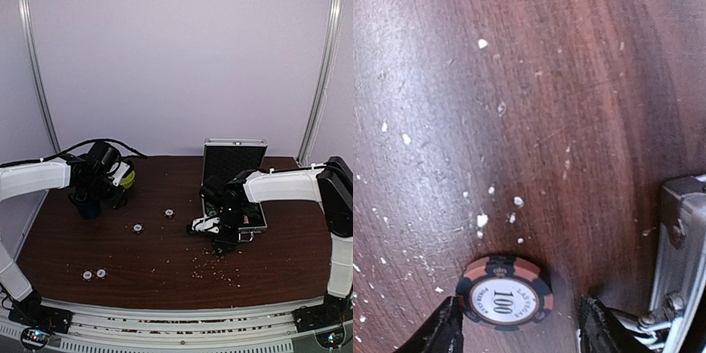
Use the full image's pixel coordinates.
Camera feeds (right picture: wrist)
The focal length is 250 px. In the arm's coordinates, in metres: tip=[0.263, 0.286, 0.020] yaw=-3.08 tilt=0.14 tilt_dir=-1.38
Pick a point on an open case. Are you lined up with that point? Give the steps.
Open case: pixel (689, 235)
Spot straight below the gripper: (521, 308)
Gap right in the picture ≈ 0.055 m
Gap up in the picture ≈ 0.040 m
Picture right, in the arm's axes = (cos(yaw), sin(yaw)) = (cos(-3.08), sin(-3.08)) = (-0.998, -0.062)
Picture up, in the arm's axes = (-sin(yaw), cos(yaw)) = (0.062, -0.998)
Move = gap right * picture right + gap up * picture up = 0.055 * (-0.998, -0.062) + 0.040 * (0.062, -0.998) = (-0.052, -0.043) m
Goal = tip + move = (0.263, 0.286) + (-0.052, -0.043) = (0.211, 0.243) m
Distance to move = sqrt((-0.052)^2 + (-0.043)^2) = 0.067 m
Lined up (within 0.02 m)? 0.067 >= 0.02, so no
